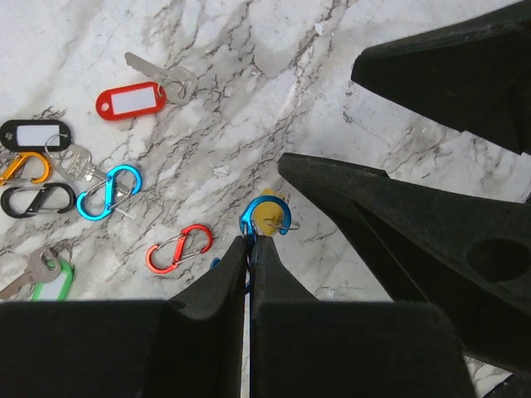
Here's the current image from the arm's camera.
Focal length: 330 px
Q: If the red clip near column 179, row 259 were moved slightly rightward in the frame, would it get farther from the black tag near column 21, row 136 in the image?
(a) no
(b) yes
A: (b)
Q: Suppose the robot spins its wrist half a turn around the camera's viewing axis. Would the black tag near column 21, row 136 then appear left or right of the yellow key tag near column 268, row 213?
(a) right
(b) left
A: (a)
Q: To set a cup down right next to the red clip, which side of the image should it go on, left or right?
(a) right
(b) left
A: (b)
Q: If this were one lens of a stereo pair, which would show the smaller disparity between left and right images: the yellow key tag near column 268, row 213 or the black tag near column 21, row 136?
(a) the yellow key tag
(b) the black tag
A: (b)
Q: If the red clip and the yellow key tag near column 268, row 213 were lined up directly in front of the lens without changing how far each is from it, which would stay fully visible, the red clip or the yellow key tag near column 268, row 213?
(a) the red clip
(b) the yellow key tag
A: (b)
Q: If y grows downward from the top of the photo, does the yellow key tag near column 268, row 213 have a smaller y than the black tag near column 21, row 136?
(a) yes
(b) no
A: (b)
